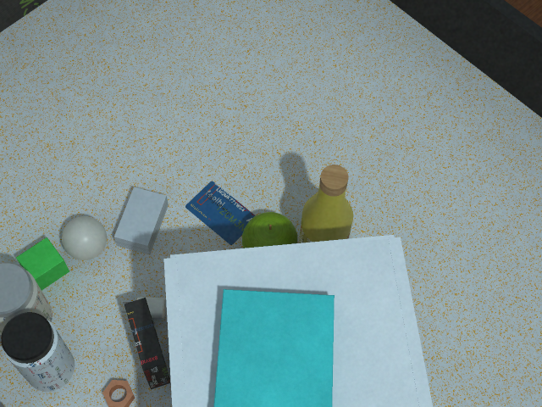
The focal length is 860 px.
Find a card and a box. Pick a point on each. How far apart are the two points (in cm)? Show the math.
Card: pixel (220, 212), depth ≈ 116.2 cm
Box: pixel (147, 343), depth ≈ 99.3 cm
Gap in the image plane ≈ 16.6 cm
Depth gap = 116.2 - 99.3 = 16.9 cm
Distance = √(gap in the image plane² + depth gap²) = √(16.6² + 16.9²) = 23.7 cm
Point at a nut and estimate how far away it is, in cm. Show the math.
Location: (113, 388)
Opposite edges: (103, 393), (132, 393)
Size in pixels = 132 - 103 = 29 px
Actual size ≈ 3.4 cm
Distance = focal length · actual size / size in pixels = 860 · 3.4 / 29 = 100.8 cm
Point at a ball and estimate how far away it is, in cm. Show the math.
Location: (84, 238)
Opposite edges: (62, 238), (106, 238)
Size in pixels = 106 - 62 = 44 px
Actual size ≈ 5.5 cm
Distance = focal length · actual size / size in pixels = 860 · 5.5 / 44 = 107.5 cm
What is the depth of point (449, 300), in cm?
111.2
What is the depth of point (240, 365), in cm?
77.8
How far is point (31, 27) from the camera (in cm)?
129.5
